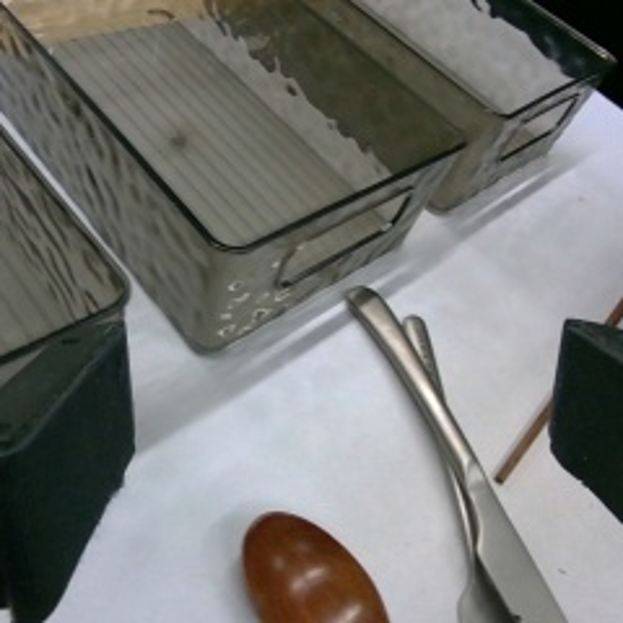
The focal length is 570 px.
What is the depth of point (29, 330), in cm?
24.3
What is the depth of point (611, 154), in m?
0.455
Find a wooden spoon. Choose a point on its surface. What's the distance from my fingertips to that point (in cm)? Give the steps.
Where the fingertips would meet: at (346, 349), depth ≈ 11.4 cm
Wooden spoon: at (307, 580), depth ≈ 19.8 cm
Forward = object depth - fingertip depth = 19.8 - 11.4 = 8.4 cm
Right of the fingertips ≈ -0.6 cm
Down from the fingertips ≈ 8.7 cm
Total distance = √(forward² + right² + down²) = √(8.4² + (-0.6)² + 8.7²) = 12.1 cm
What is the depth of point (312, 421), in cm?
25.5
